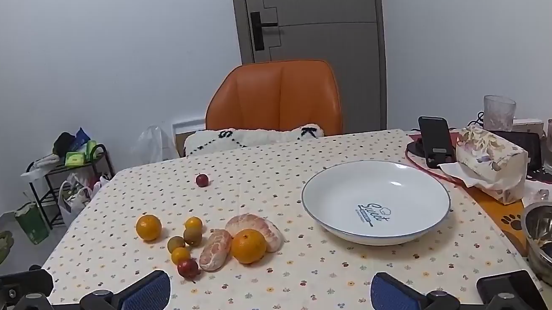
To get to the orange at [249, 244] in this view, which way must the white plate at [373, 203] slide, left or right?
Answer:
left
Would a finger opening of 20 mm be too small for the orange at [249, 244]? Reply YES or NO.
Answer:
YES
